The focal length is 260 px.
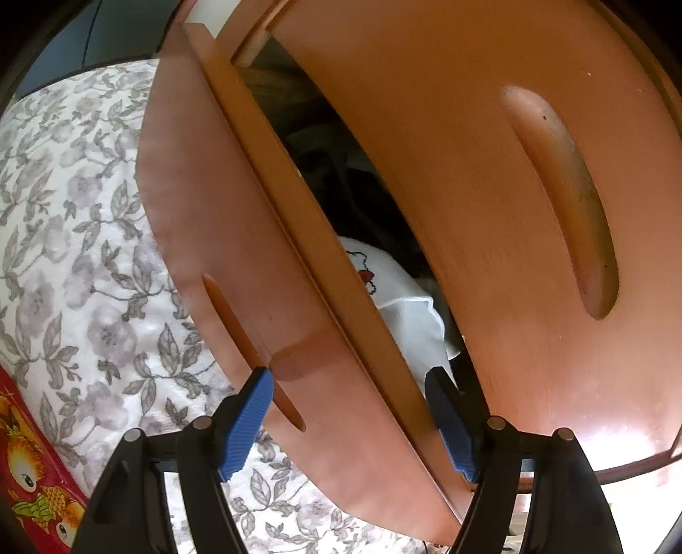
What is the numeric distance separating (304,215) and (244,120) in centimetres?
4.0

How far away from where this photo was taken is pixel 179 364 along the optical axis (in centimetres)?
25.0

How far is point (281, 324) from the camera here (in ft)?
0.307

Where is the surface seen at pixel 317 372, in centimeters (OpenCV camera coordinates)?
(-1.0, 2.7, 9.4)

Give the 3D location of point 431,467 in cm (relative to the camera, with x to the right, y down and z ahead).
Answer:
(3.4, 6.6, 8.4)

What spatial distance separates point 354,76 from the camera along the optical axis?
0.293 feet

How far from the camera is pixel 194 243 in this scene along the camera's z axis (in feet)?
0.380

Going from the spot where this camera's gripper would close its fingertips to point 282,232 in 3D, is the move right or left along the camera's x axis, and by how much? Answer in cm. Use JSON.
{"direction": "left", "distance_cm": 1.9}

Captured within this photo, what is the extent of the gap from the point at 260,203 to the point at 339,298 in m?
0.038

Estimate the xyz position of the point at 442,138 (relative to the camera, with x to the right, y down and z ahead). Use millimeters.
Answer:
(39, -65, 85)

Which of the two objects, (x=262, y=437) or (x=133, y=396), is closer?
(x=133, y=396)

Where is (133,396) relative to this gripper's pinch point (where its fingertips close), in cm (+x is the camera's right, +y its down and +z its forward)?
(-23.4, 6.8, 7.2)

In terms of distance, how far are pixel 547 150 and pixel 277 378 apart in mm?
155

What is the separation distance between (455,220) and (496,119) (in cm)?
4.7

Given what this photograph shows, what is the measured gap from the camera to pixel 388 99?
0.289 feet

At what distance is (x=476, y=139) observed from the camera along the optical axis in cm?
7.8

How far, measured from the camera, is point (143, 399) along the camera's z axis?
0.209 m

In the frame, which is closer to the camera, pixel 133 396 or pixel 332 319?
pixel 332 319

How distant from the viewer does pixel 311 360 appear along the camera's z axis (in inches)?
3.67

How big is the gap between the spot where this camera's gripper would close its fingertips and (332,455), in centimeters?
5.3

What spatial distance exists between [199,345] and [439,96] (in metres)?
0.320

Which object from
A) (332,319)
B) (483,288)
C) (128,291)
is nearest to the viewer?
(332,319)

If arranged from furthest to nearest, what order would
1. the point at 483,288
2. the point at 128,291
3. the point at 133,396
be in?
the point at 128,291, the point at 133,396, the point at 483,288

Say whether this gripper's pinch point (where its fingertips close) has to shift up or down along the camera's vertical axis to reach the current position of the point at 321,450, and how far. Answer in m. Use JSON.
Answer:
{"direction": "down", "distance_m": 0.053}

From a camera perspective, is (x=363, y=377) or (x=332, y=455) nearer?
(x=363, y=377)

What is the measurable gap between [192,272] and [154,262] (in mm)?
188

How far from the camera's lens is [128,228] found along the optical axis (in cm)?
23.4
